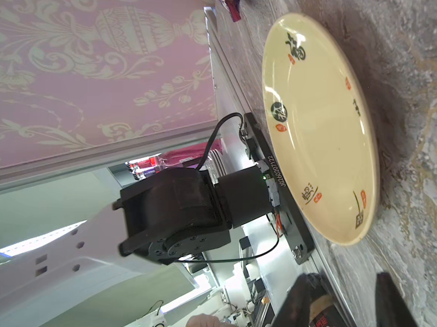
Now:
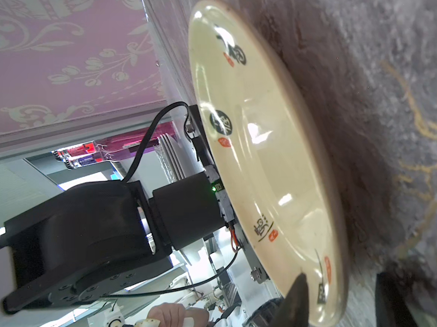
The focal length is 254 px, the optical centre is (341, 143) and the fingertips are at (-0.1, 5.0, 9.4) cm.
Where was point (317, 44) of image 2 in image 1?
[356, 32]
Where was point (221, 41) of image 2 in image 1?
[288, 45]
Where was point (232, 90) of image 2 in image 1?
[290, 83]
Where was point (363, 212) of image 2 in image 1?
[388, 142]
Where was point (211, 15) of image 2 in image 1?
[291, 22]
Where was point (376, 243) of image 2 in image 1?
[397, 162]
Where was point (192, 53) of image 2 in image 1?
[266, 56]
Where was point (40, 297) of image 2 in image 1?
[145, 245]
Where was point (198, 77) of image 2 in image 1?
[267, 75]
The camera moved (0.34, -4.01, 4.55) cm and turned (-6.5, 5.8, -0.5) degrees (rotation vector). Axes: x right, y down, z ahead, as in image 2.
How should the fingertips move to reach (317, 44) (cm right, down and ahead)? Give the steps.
In image 1: (356, 32)
Lens distortion: small, but non-square pixels can throw off triangulation
Depth by eye ≈ 8.3 cm
Right of the camera = (x − centre x) × depth ÷ focal length = (317 − 341) × 8.3 ÷ 254 = -0.8 cm
Down from the camera = (y − centre y) × depth ÷ focal length = (44 − 143) × 8.3 ÷ 254 = -3.2 cm
From the fingertips = (right, down, depth) − fingertips = (-0.8, -3.2, 8.3) − (-0.1, 5.0, 9.4) = (-0.7, -8.2, -1.1) cm
Between the fingers? no
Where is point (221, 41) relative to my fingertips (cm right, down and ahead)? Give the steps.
In image 1: (288, 45)
Lens distortion: small
With the camera's turn undone = (288, 45) rotated by (6.5, -5.8, 0.5) degrees = (258, 6)
Shift in x = 258 − 221 = 37 px
Pixels from centre = 258 − 341 = -83 px
Depth = (focal length × move right − pixels from centre × move ahead) ÷ shift = (254 × 0.34 − (-83) × 4.55) ÷ 37 = (86.36 − (-377.65)) ÷ 37 = 464.01 ÷ 37 = 12.5 cm
Right of the camera ≈ -5.9 cm
Down from the camera ≈ -4.7 cm
From the fingertips = (right, down, depth) − fingertips = (-5.9, -4.7, 12.5) − (-0.1, 5.0, 9.4) = (-5.8, -9.7, 3.1) cm
Between the fingers? no
